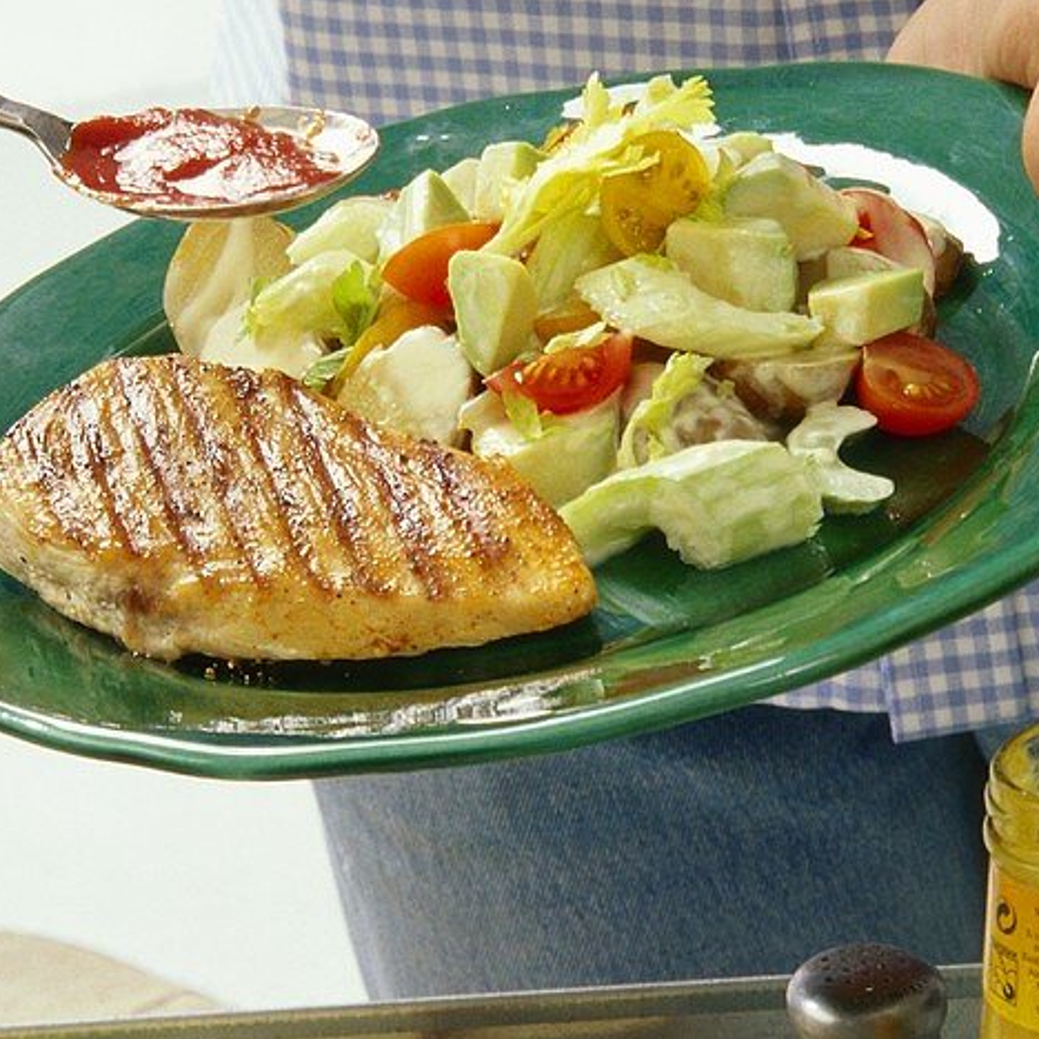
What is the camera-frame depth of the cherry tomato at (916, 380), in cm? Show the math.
Opposite edges: (853, 386), (979, 386)
Physical size parallel to the image plane ≈ 2.7 cm
Apparent size = 979 − 853 = 126 px
Focal length ≈ 6780 px
Distance from the camera = focal length × physical size ÷ apparent size = 6780 × 2.7 ÷ 126 = 145.3 cm
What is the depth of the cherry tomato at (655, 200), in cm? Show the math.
Opposite edges: (695, 145), (606, 236)
Physical size parallel to the image plane ≈ 2.8 cm
Apparent size = √((695 − 606)² + (236 − 145)²) = 127 px
Distance from the camera = focal length × physical size ÷ apparent size = 6780 × 2.8 ÷ 127 = 149.5 cm
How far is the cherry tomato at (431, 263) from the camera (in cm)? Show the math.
Opposite edges: (491, 221), (437, 318)
Physical size parallel to the image plane ≈ 2.5 cm
Apparent size = √((491 − 437)² + (318 − 221)²) = 111 px
Distance from the camera = focal length × physical size ÷ apparent size = 6780 × 2.5 ÷ 111 = 152.7 cm
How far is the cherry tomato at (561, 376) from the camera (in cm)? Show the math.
Opposite edges: (502, 399), (629, 336)
Physical size parallel to the image plane ≈ 3.0 cm
Apparent size = √((629 − 502)² + (399 − 336)²) = 142 px
Distance from the camera = focal length × physical size ÷ apparent size = 6780 × 3.0 ÷ 142 = 143.2 cm
